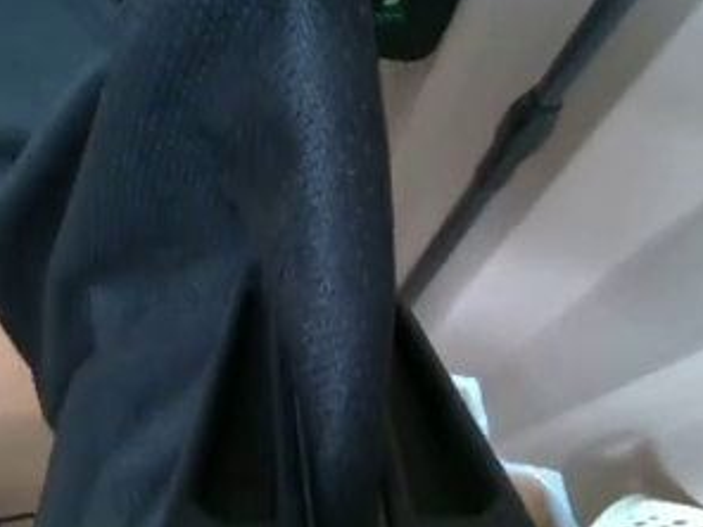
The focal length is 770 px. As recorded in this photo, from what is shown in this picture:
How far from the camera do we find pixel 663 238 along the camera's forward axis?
842 mm

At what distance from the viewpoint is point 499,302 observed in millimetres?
1047

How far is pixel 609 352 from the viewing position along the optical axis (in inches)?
37.19

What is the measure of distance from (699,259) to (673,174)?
9.4cm

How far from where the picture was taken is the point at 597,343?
966mm

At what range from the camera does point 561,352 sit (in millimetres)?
1042

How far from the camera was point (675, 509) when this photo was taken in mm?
954

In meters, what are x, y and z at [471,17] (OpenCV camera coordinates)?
(0.114, -0.242, 0.791)

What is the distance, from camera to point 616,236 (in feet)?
2.871

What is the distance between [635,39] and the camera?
681 mm

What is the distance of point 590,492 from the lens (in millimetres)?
1201

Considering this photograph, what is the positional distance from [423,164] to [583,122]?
0.919 ft

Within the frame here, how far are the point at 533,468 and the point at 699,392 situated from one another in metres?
0.451

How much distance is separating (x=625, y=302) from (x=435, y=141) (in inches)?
11.34

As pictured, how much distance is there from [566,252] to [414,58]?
11.52 inches

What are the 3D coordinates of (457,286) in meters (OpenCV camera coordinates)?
(0.137, 0.031, 1.053)

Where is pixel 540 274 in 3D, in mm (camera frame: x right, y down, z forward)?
(224, 14, 962)
